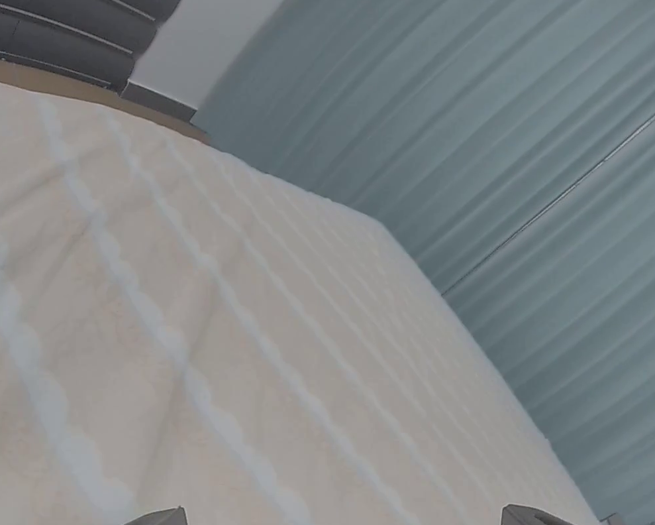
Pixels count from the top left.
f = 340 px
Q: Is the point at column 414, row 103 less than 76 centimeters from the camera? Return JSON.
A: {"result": false}
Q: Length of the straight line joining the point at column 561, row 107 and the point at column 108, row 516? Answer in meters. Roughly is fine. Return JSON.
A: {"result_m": 1.63}
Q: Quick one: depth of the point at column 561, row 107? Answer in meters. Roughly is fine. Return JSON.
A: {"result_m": 1.17}
